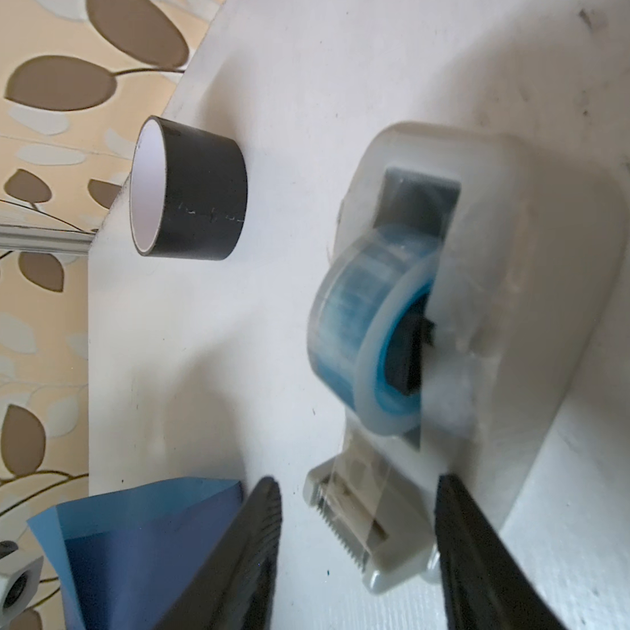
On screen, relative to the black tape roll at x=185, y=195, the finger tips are lower.
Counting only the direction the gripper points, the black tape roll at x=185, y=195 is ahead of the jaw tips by 16 cm.
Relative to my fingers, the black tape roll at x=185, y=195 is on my left.
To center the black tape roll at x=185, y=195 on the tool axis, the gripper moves 10 cm left and 3 cm up.
